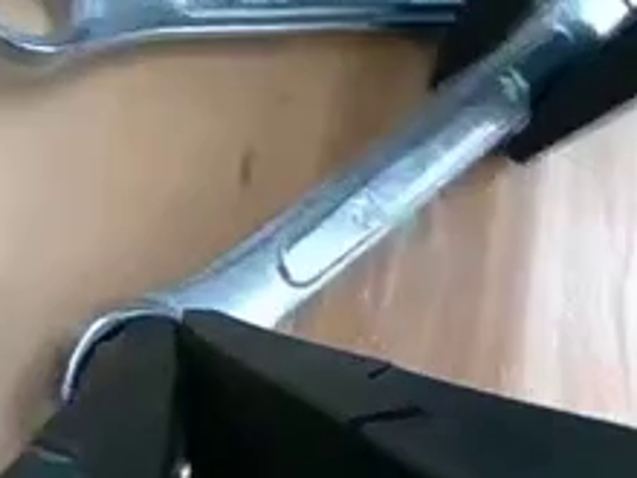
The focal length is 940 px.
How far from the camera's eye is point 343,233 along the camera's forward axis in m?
0.131

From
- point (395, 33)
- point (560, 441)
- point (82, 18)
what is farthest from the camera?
point (395, 33)

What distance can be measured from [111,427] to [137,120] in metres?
0.067

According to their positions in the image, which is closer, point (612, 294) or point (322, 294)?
point (322, 294)

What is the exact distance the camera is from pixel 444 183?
0.472 feet

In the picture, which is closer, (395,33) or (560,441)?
(560,441)

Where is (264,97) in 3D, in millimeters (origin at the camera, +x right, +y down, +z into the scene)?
(-9, -21, 143)

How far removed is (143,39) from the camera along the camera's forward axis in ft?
0.439

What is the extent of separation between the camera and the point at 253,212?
13.6 cm

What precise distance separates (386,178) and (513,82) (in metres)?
0.031

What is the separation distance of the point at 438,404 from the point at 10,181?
0.073m

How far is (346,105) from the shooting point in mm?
149

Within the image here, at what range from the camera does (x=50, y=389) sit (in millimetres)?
116

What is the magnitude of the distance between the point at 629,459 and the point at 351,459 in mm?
17

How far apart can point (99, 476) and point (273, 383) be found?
0.058ft

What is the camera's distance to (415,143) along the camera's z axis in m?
0.140

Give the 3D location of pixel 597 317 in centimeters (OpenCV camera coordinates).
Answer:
(4.2, 1.2, 16.0)

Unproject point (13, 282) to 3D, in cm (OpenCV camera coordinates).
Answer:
(-3.9, 0.6, 11.7)

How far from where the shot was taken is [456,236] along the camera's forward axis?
15.0cm

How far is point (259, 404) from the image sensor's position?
0.272 ft

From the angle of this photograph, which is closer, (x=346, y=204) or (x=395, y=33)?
(x=346, y=204)

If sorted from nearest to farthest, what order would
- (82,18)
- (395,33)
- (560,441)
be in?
1. (560,441)
2. (82,18)
3. (395,33)
